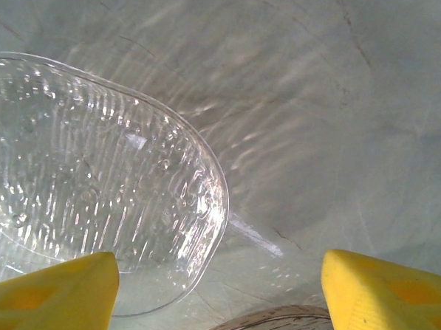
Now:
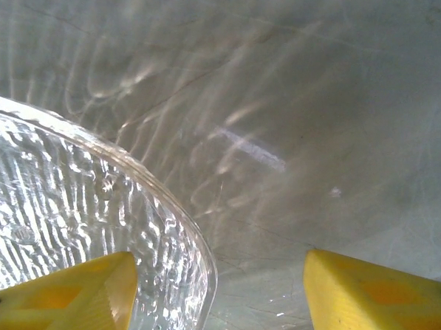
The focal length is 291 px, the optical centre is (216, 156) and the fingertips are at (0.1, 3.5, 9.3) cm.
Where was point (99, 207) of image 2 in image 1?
[151, 183]
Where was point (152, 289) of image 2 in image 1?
[160, 255]
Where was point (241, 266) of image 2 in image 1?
[227, 242]
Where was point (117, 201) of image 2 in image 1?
[165, 179]
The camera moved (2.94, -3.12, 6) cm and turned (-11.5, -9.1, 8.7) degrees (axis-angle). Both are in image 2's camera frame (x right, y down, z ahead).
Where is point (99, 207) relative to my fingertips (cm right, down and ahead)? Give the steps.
Match in image 1: (151, 183)
Lens distortion: small
Without the rotation = (151, 183) rotated by (11.5, 9.1, -8.7) degrees = (199, 130)
Disparity in x = 199 - 99 = 100 px
Pixels from centre = 199 - 216 = -17 px
Depth = (focal length * move right - pixels from centre * move ahead) / disparity = (291 * 2.94 - (-17) * 6) / 100 = (855.54 - (-102)) / 100 = 957.54 / 100 = 9.6 cm
Right of the camera = (x - centre x) * depth / focal length = (99 - 216) * 9.6 / 291 = -3.9 cm
Down from the camera = (y - centre y) * depth / focal length = (207 - 156) * 9.6 / 291 = 1.7 cm
From the fingertips = (right, down, depth) - fingertips = (-3.9, 1.7, 9.6) - (0.1, 3.5, 9.3) = (-4.0, -1.8, 0.3) cm
Would the fingertips close on that exact spot? maybe
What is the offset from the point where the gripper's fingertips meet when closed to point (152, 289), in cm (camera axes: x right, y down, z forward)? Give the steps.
Match in image 1: (160, 255)
Lens distortion: small
Without the rotation = (160, 255) rotated by (11.5, 9.1, -8.7) degrees = (219, 196)
Disparity in y = 196 - 289 = -93 px
Pixels from centre = 196 - 156 = 40 px
Depth = (focal length * move down - pixels from centre * move ahead) / disparity = (291 * (-3.12) - 40 * 6) / (-93) = (-907.92 - 240) / (-93) = -1147.92 / (-93) = 12.3 cm
Right of the camera ~ -2.8 cm
Down from the camera ~ 5.8 cm
From the fingertips = (right, down, depth) - fingertips = (-2.8, 5.8, 12.3) - (0.1, 3.5, 9.3) = (-2.9, 2.3, 3.0) cm
Would the fingertips close on that exact spot? no
